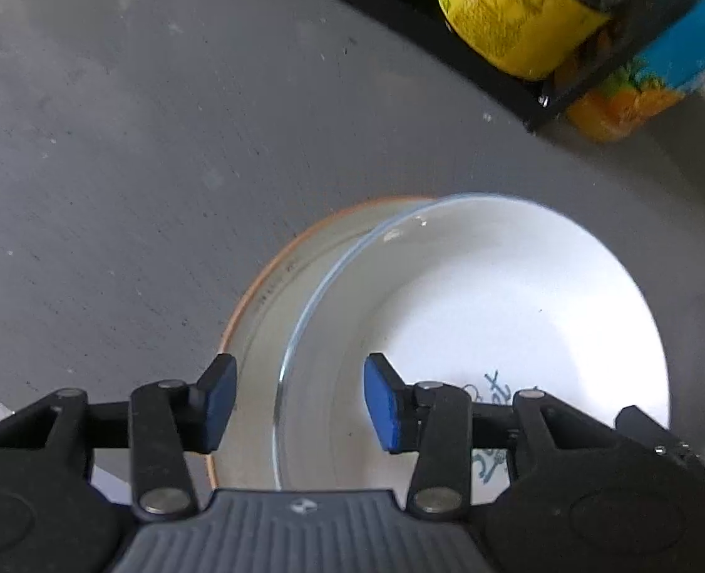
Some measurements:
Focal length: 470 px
1. Estimate how far from the lens pixel column 131, row 185 is. Answer in a sentence.
The picture puts pixel column 131, row 185 at a depth of 0.197 m.
2. Estimate the distance that separates pixel column 682, row 283 and pixel column 655, row 213. Answer in a sentence.
The Euclidean distance from pixel column 682, row 283 to pixel column 655, row 213 measures 0.069 m.
3. Can you measure pixel column 131, row 185 to pixel column 437, row 47? Answer in a sentence.
The actual distance between pixel column 131, row 185 and pixel column 437, row 47 is close to 0.205 m.
4. Need depth of pixel column 437, row 47 from the camera. Answer in a sentence.
The estimated depth of pixel column 437, row 47 from the camera is 0.269 m.
5. Depth estimate for pixel column 682, row 283, please. Answer in a sentence.
Pixel column 682, row 283 sits 0.345 m from the camera.
